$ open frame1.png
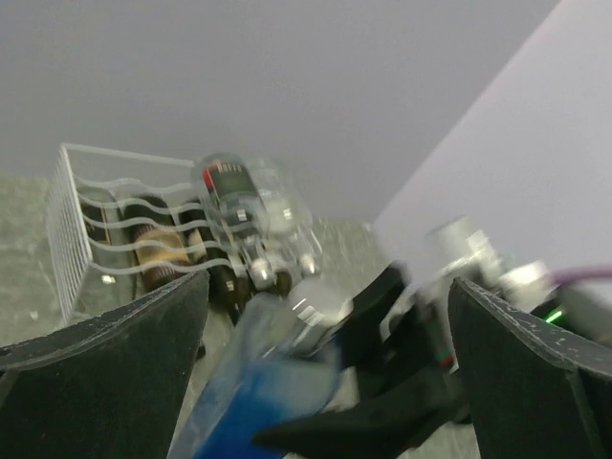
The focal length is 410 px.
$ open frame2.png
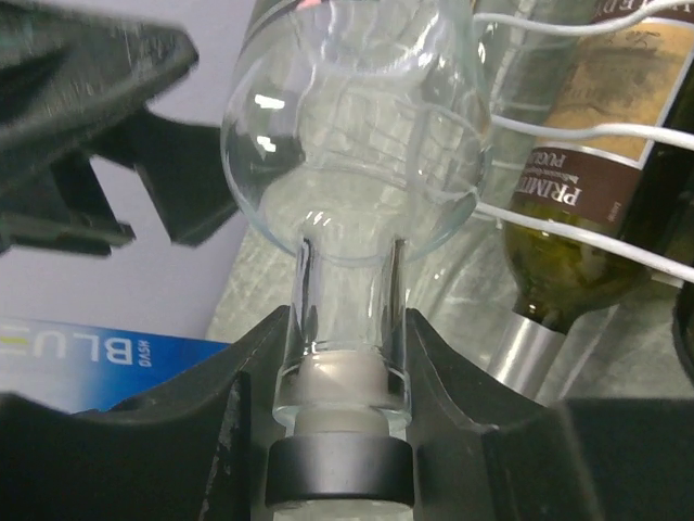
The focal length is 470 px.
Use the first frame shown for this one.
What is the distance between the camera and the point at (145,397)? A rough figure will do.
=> 4 inches
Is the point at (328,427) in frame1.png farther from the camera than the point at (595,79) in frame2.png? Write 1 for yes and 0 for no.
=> 1
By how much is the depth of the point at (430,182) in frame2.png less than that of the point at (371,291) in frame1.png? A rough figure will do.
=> 6 inches
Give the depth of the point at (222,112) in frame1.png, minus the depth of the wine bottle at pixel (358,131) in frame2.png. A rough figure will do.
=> 25 inches
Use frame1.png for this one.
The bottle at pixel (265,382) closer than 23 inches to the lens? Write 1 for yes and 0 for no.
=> 1
